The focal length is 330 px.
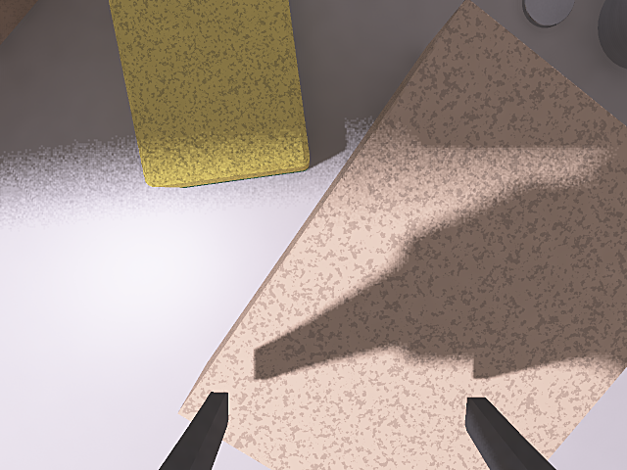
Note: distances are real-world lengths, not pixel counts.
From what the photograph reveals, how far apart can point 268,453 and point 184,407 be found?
0.112 ft

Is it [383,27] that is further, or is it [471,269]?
[383,27]

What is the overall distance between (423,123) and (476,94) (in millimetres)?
18

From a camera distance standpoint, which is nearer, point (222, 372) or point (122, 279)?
point (222, 372)

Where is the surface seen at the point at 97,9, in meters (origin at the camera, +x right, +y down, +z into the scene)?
(-0.085, -0.089, 0.130)

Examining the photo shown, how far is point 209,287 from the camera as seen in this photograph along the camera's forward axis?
0.145 m

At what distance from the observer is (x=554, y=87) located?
103 mm

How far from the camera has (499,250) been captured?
0.359 feet

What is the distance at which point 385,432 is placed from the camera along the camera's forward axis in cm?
11.7

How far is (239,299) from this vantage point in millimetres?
146

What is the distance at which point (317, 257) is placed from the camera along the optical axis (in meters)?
0.108

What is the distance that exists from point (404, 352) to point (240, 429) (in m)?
0.063

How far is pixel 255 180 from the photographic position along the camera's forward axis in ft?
0.458

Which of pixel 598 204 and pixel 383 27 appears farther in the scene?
pixel 383 27

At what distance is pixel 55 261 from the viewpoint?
0.467 feet

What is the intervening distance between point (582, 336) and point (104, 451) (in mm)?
206

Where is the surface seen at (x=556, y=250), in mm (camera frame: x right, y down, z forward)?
(81, 5, 110)
